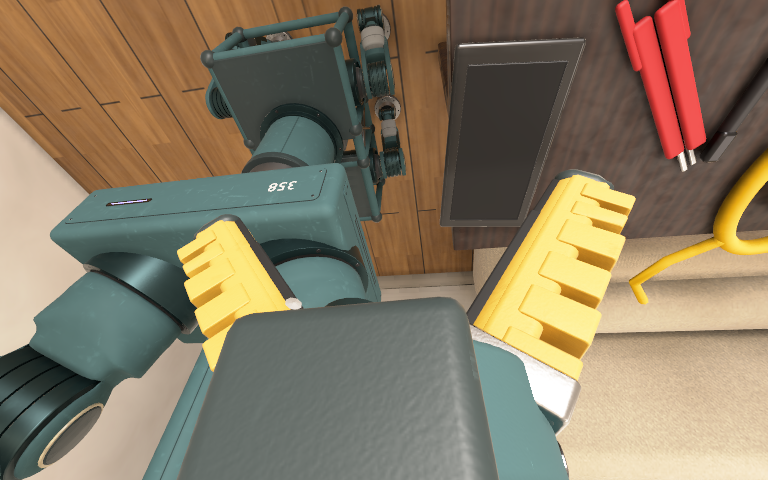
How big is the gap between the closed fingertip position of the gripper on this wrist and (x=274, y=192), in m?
0.29

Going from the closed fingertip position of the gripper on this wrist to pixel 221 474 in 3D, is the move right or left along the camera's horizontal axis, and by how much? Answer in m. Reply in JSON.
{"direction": "left", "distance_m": 0.019}

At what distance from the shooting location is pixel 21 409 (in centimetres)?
33.7

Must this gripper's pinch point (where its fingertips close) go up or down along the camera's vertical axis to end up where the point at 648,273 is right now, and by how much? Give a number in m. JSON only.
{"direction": "down", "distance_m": 0.069}

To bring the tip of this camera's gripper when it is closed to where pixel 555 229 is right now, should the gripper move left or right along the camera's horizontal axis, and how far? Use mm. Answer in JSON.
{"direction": "right", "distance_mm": 45}

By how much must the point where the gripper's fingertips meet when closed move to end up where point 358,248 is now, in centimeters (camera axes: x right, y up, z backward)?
(-3.9, -1.9, -32.9)

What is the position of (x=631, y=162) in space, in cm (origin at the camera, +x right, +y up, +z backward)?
(34.9, 10.9, -46.2)

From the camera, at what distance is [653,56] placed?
0.36 metres

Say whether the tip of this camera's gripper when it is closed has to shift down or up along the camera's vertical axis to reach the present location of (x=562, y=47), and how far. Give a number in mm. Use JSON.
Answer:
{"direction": "up", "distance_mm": 202}

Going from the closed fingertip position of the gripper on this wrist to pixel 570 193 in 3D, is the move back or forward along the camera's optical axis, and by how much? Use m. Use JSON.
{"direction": "back", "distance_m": 0.029}

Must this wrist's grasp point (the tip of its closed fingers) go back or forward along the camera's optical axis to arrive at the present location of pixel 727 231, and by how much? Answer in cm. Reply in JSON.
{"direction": "forward", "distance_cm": 38.2}

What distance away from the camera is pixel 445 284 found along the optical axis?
1.85 metres

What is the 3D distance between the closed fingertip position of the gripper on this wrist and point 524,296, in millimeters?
62

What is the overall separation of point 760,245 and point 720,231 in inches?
3.55

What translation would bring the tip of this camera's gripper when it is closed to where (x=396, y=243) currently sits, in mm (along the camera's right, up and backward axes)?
(63, -26, -1621)

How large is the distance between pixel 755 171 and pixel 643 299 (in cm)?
30.7

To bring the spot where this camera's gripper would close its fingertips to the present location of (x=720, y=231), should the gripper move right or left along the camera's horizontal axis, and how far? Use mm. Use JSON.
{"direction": "right", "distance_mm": 528}

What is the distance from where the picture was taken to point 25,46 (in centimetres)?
113.5

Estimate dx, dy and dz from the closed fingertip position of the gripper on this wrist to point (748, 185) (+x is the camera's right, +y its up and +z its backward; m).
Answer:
(0.502, 0.068, -0.324)
